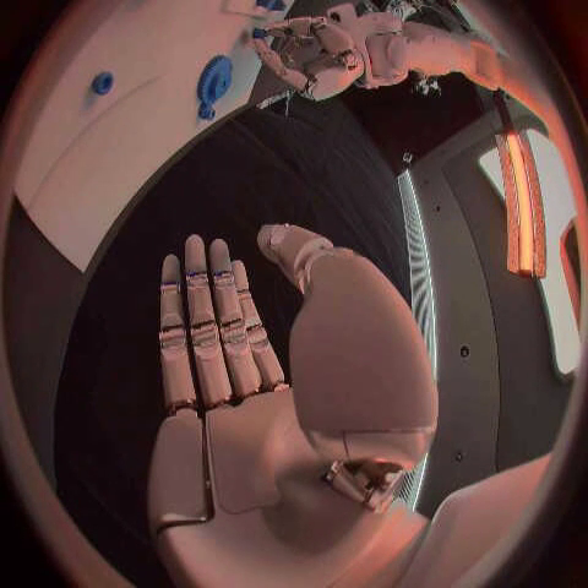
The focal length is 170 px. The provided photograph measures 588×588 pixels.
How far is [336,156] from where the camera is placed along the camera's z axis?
104.0cm

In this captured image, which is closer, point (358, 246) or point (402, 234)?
point (358, 246)

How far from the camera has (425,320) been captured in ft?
4.323

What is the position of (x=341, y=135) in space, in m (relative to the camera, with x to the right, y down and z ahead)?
(0.456, -1.136, 1.188)

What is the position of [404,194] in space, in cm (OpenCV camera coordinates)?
(175.8, -121.6, 200.6)

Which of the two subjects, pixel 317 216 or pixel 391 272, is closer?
pixel 317 216

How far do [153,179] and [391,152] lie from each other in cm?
293.6

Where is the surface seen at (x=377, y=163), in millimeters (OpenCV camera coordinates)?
(1103, -1308, 1669)

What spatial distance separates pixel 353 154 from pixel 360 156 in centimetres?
19.1

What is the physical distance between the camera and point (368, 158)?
147.7 cm

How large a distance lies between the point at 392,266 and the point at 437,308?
2.020ft

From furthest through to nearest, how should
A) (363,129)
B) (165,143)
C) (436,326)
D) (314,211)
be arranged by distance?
(363,129) > (436,326) > (314,211) > (165,143)

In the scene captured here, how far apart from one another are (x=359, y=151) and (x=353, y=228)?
93.8 centimetres

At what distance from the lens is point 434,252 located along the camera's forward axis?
1414 mm

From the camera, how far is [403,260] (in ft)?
5.164

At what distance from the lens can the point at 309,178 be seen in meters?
0.805

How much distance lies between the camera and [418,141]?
158.0 cm

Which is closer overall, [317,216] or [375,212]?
[317,216]

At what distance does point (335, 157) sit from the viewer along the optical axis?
1.027m

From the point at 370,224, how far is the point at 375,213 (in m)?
0.200

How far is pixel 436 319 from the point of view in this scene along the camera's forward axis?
122.4 centimetres

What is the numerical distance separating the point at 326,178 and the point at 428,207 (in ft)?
5.646

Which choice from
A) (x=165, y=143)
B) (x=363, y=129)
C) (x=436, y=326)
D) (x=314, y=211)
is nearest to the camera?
(x=165, y=143)
